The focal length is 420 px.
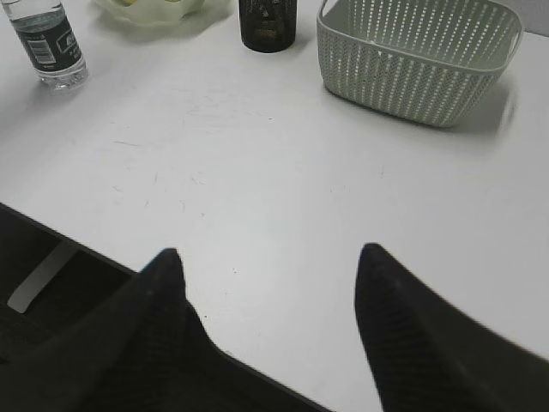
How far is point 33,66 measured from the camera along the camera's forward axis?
50.5cm

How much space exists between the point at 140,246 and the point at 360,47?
11.60 inches

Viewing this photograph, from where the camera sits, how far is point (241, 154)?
17.98 inches

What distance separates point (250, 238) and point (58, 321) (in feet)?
2.890

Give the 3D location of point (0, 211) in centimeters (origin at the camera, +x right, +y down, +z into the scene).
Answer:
(-27.1, 2.1, 41.7)

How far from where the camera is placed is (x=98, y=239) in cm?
39.1

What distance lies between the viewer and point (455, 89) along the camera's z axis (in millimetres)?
424

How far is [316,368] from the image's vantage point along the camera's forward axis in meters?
0.319

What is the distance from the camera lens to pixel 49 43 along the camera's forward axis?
0.475 metres

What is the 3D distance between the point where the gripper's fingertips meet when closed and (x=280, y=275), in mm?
251

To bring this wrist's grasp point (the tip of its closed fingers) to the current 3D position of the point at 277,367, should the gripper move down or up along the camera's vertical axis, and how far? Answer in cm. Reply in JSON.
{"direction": "down", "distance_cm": 10.9}

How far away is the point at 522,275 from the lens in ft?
1.196

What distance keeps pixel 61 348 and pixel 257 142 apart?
405mm

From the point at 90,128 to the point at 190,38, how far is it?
202 millimetres

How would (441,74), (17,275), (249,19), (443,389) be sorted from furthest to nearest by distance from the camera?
(17,275), (249,19), (441,74), (443,389)

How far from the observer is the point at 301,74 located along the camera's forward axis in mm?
544

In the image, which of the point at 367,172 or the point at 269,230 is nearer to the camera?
the point at 269,230

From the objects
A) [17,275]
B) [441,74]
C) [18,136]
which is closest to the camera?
[441,74]

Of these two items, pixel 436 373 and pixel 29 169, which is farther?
pixel 29 169

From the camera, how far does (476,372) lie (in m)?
0.064

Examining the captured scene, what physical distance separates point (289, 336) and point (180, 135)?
25.6cm

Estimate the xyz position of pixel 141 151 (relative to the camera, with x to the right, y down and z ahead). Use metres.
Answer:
(-0.146, -0.042, 0.460)

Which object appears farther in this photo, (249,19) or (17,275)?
(17,275)

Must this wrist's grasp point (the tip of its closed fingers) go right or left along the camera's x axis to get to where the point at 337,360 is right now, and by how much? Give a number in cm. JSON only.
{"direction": "right", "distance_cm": 4.8}

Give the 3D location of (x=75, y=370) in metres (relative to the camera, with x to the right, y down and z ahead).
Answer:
(-0.031, 0.027, 0.065)

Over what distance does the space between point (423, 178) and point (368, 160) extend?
0.058 m

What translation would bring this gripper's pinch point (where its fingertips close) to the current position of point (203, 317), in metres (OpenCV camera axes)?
(-0.058, 0.078, 0.224)
